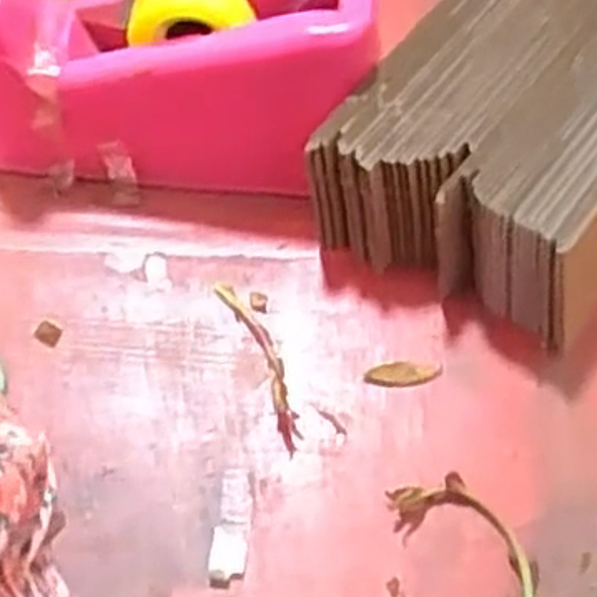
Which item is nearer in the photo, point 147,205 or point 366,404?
point 366,404

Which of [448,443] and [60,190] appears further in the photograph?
[60,190]

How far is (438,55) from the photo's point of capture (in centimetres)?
48.4

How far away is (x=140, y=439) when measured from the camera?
47.8 cm

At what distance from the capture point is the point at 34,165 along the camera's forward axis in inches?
21.48

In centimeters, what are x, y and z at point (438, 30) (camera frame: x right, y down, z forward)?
(6.5, -12.4, 49.6)

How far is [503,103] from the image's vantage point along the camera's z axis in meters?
0.468

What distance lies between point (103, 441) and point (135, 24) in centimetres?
19.1

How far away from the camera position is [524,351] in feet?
1.616

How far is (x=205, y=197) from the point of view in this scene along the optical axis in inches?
21.22

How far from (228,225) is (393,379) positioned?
4.70 inches

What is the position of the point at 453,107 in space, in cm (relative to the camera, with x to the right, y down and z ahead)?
(6.9, -8.4, 46.8)

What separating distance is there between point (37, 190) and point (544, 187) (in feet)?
0.859

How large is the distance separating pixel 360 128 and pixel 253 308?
4.12 inches

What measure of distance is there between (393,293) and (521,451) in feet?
0.331

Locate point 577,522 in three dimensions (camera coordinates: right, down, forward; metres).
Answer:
(0.124, 0.099, 0.451)

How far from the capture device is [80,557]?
0.452 m

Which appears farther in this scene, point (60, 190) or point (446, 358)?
point (60, 190)

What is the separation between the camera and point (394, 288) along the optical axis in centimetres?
51.3

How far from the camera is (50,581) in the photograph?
318mm

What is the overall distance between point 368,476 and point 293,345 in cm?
7.6
